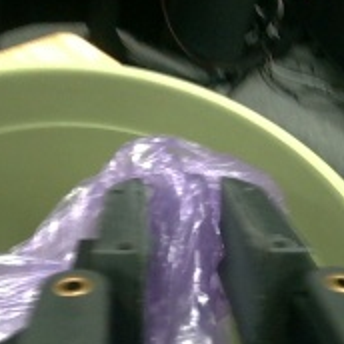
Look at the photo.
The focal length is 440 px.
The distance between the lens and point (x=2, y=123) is 0.2 metres.
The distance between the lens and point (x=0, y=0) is 1.4 metres.
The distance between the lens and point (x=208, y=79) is 1.7 metres.
